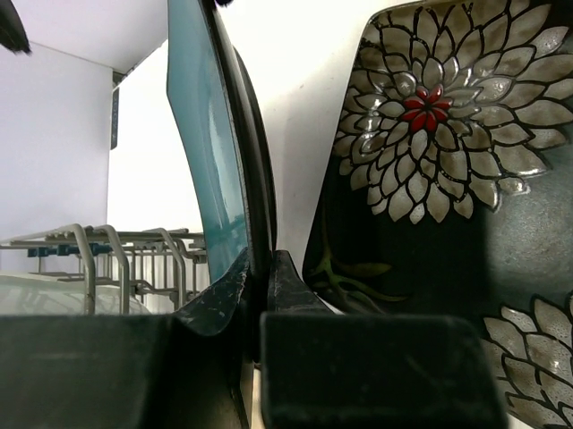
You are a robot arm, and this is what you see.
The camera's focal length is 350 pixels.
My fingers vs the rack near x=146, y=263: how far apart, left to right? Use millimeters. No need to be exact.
left: 161 mm

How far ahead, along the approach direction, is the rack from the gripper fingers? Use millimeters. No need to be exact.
149 mm

